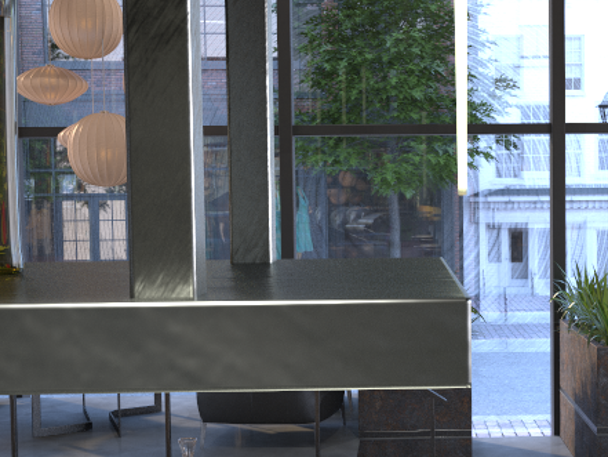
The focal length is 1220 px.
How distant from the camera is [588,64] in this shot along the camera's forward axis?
26.0m

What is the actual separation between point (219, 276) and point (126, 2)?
21 centimetres

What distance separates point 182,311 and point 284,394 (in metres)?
6.67

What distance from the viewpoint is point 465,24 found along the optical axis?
4967 millimetres

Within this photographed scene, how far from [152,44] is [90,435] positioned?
7.54 meters

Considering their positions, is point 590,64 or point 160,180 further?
point 590,64

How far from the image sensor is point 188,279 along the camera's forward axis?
570 millimetres

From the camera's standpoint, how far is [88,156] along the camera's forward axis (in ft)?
25.9

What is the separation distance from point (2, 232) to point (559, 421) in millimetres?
8814

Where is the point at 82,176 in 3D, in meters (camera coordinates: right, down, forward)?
(-1.39, -0.33, 8.01)

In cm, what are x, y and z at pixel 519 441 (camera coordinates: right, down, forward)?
(161, 160, 904)

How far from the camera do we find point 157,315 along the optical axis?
55cm

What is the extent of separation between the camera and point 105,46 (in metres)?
8.14

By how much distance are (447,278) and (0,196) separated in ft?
0.93

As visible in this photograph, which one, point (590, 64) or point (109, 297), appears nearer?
point (109, 297)

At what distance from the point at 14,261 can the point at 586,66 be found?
26188 millimetres

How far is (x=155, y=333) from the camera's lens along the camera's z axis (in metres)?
0.55

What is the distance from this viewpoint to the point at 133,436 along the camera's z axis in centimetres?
777

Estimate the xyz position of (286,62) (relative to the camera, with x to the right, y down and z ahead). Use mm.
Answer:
(-125, -1237, 9308)

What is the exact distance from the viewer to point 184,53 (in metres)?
0.57
